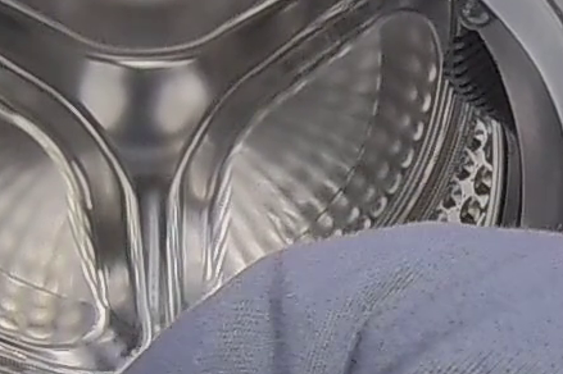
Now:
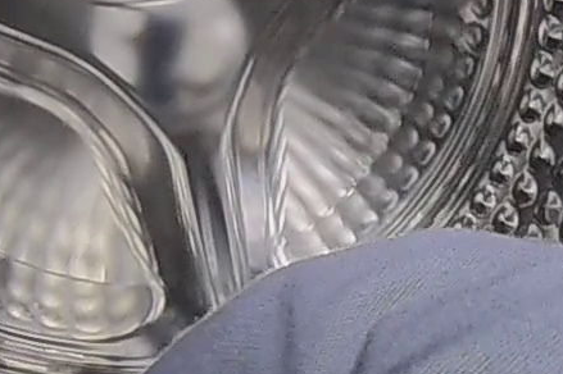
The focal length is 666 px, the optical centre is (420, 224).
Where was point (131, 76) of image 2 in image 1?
[107, 121]
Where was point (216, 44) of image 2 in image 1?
[181, 104]
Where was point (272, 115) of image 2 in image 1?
[219, 172]
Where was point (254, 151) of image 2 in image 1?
[200, 201]
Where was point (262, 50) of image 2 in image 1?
[217, 114]
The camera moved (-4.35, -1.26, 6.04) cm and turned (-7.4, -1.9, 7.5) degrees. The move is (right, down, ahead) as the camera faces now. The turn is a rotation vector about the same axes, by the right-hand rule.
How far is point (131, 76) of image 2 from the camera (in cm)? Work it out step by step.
In image 1: (107, 121)
Lens distortion: too large to triangulate
Depth by eye ≈ 35.3 cm
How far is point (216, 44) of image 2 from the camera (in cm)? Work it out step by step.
In image 1: (181, 104)
Lens distortion: too large to triangulate
Depth by eye ≈ 36.2 cm
